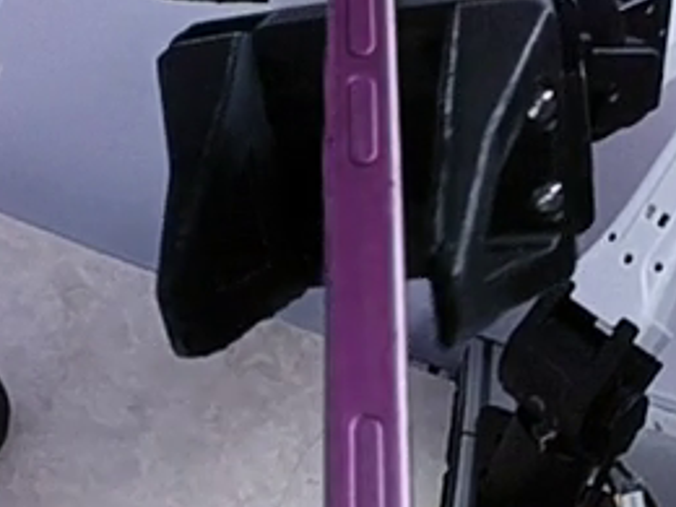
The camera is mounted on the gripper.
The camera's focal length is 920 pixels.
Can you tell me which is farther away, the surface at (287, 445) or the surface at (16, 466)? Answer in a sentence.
Comparing how far the surface at (287, 445) and the surface at (16, 466) are from the camera, the farther is the surface at (287, 445).
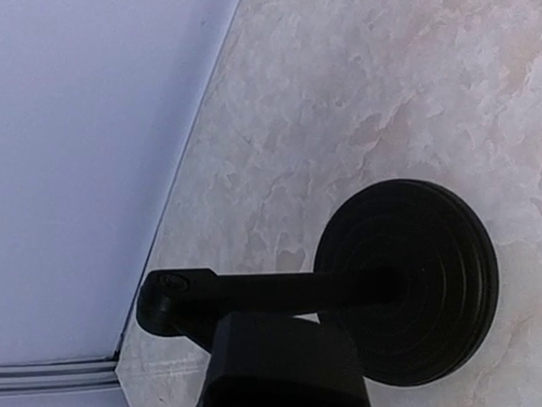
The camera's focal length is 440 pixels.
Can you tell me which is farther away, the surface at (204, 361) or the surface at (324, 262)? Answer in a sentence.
Comparing how far the surface at (204, 361) and the surface at (324, 262) are from the camera, the farther is the surface at (204, 361).
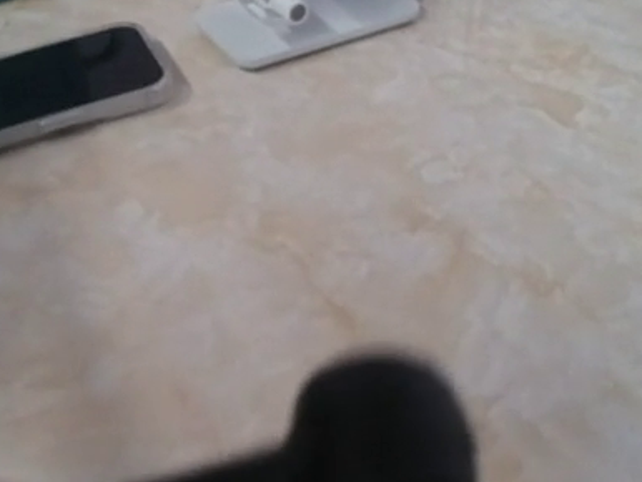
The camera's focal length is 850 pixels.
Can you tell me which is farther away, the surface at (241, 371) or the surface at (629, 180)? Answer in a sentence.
Comparing how far the surface at (241, 371) and the surface at (629, 180) are from the camera, the farther is the surface at (629, 180).
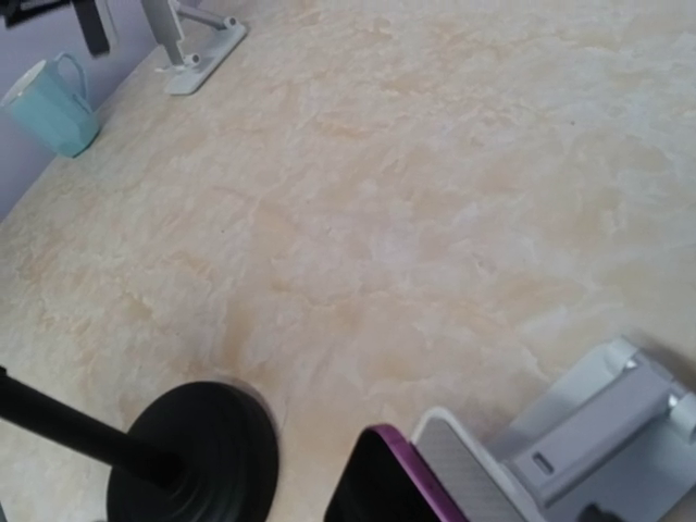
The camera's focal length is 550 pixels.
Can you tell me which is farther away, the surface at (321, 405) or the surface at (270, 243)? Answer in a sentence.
Comparing how far the surface at (321, 405) and the surface at (270, 243) are from the camera, the farther is the surface at (270, 243).
